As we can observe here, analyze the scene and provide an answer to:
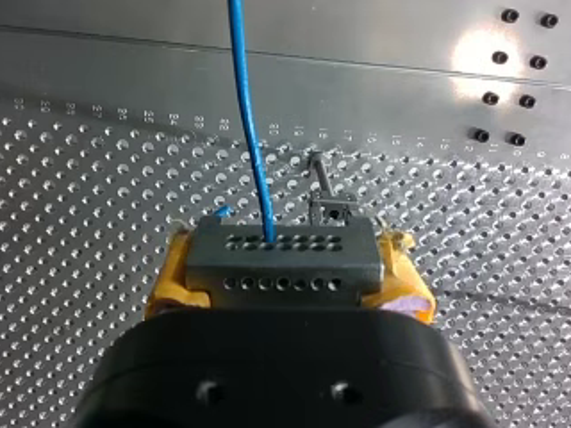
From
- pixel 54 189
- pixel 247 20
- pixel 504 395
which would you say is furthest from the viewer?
pixel 504 395

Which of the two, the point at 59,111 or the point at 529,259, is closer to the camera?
the point at 59,111

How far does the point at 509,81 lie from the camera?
0.437 metres

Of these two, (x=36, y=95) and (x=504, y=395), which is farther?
(x=504, y=395)

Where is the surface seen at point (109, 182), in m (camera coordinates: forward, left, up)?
(0.468, 0.153, 0.027)

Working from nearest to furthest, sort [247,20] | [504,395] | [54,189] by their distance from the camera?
[247,20]
[54,189]
[504,395]

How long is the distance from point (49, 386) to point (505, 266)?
0.447 meters

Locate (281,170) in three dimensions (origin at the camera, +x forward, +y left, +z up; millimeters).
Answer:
(465, 4, 38)

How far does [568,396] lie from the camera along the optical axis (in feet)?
1.797

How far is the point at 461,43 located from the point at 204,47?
0.202 metres

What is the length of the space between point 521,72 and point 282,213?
0.226 metres

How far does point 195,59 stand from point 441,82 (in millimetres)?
198

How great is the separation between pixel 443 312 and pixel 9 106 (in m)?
0.427

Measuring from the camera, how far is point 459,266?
1.629 ft

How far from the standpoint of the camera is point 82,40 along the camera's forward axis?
1.398 feet

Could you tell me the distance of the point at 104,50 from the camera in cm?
42.7

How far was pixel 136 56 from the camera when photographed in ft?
1.401

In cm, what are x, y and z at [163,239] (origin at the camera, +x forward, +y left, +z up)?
(48.7, 11.1, -2.4)

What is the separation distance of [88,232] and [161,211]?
0.208ft

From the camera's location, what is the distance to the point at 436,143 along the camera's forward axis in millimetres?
456

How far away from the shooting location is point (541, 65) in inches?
17.09

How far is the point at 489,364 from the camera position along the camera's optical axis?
0.534 m
